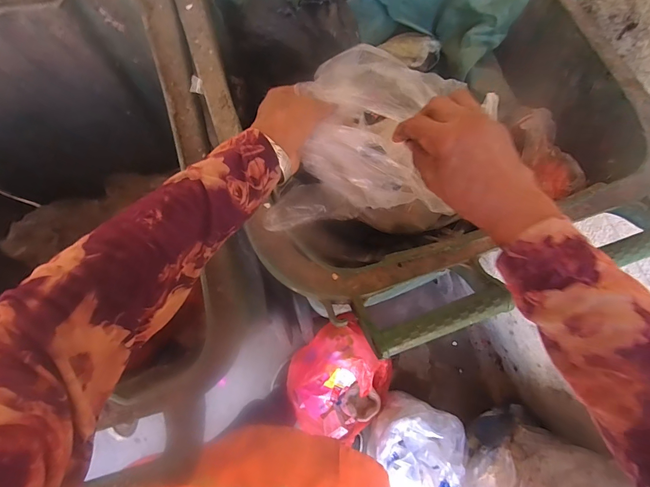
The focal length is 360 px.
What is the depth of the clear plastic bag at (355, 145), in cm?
38.8
